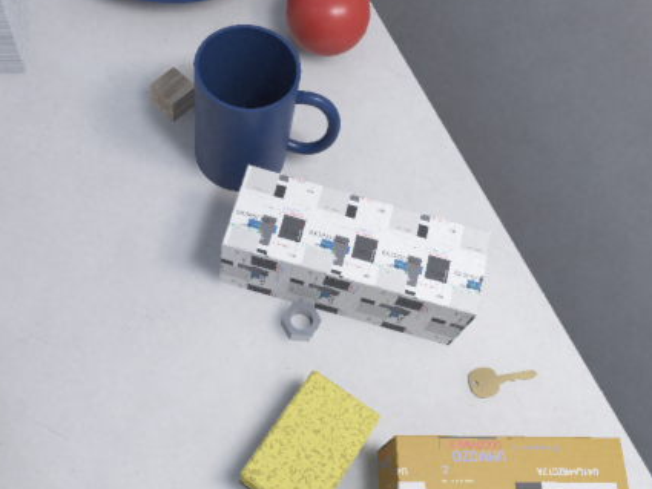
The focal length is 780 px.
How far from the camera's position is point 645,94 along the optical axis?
29.16 inches

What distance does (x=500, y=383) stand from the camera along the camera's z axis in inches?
23.43

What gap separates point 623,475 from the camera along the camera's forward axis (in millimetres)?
518

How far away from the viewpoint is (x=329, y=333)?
1.943 ft

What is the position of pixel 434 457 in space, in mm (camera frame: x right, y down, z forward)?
(70, 138, 505)

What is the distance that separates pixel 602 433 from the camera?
0.59 m

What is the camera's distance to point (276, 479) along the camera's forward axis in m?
0.51

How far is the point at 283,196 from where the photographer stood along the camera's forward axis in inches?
21.84

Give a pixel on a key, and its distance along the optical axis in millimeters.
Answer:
(493, 380), 591 millimeters

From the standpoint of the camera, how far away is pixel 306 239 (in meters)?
0.54

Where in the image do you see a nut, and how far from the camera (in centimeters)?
(304, 311), 58.9 centimeters
